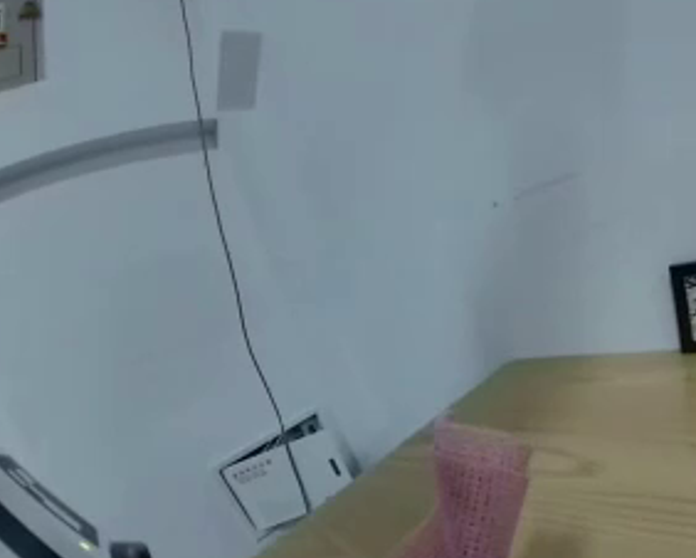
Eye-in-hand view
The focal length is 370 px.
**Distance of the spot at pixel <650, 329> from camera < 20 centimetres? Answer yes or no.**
no

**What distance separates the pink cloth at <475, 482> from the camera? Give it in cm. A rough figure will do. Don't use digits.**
nine centimetres

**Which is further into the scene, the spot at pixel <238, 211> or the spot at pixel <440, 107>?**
the spot at pixel <238, 211>

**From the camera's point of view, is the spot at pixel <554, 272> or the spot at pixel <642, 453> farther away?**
the spot at pixel <554, 272>

